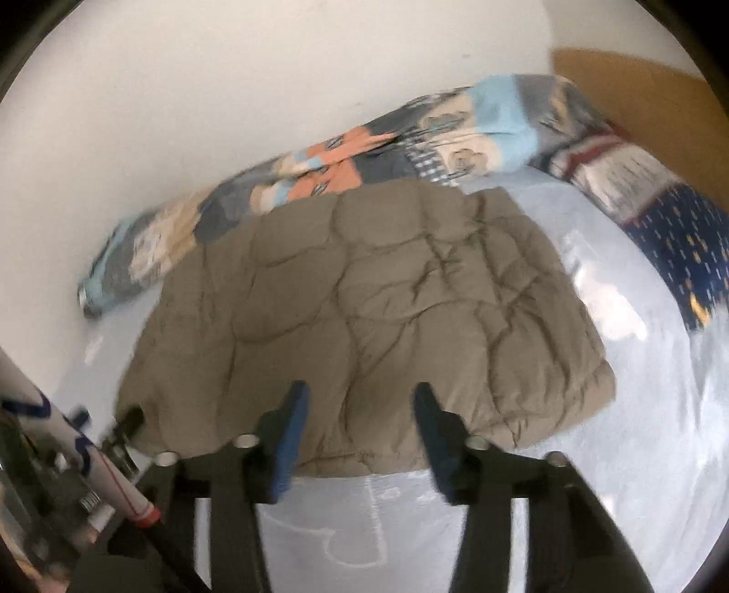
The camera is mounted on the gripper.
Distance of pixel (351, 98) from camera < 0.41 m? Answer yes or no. no
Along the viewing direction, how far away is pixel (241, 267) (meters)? approx. 0.274 m
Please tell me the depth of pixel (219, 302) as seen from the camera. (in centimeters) approx. 27.6 cm
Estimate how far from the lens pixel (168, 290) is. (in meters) approx. 0.331 m
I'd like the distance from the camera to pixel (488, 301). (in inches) approx. 8.6 in
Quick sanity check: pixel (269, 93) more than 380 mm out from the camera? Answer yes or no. yes
